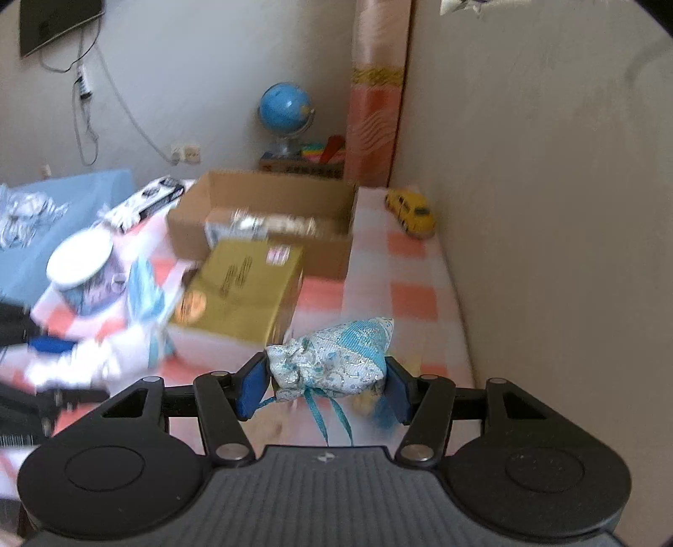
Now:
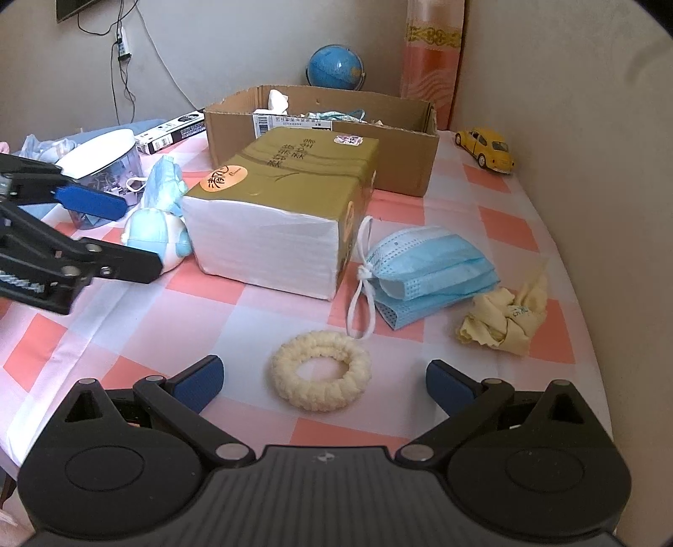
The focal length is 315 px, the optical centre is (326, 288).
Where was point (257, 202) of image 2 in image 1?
[215, 335]
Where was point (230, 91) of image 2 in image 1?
[188, 130]
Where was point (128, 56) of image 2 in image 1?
[90, 94]
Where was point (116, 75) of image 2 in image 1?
[78, 114]
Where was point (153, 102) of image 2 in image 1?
[115, 141]
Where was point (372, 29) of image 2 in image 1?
[321, 63]
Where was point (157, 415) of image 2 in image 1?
on the gripper
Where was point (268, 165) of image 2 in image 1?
[220, 294]
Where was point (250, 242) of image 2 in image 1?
[213, 354]
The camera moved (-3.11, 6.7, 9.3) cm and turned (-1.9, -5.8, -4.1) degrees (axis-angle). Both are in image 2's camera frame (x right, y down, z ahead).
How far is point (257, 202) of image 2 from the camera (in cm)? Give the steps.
In image 1: (215, 335)
Lens distortion: small
Corrected for the turn = (215, 335) rotated by (1.9, 5.8, 4.1) degrees = (247, 316)
Disparity in y = 316 − 202 = 114 px
Pixels from centre = 316 − 288 = 28 px
Depth = (focal length × move down − pixels from centre × move ahead) ÷ disparity = (315 × 6.7 − 28 × 9.3) ÷ 114 = (2110.5 − 260.4) ÷ 114 = 1850.1 ÷ 114 = 16.2 cm
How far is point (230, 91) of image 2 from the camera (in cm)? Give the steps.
In image 1: (188, 130)
Lens distortion: too large to triangulate
Depth by eye ≈ 115.6 cm
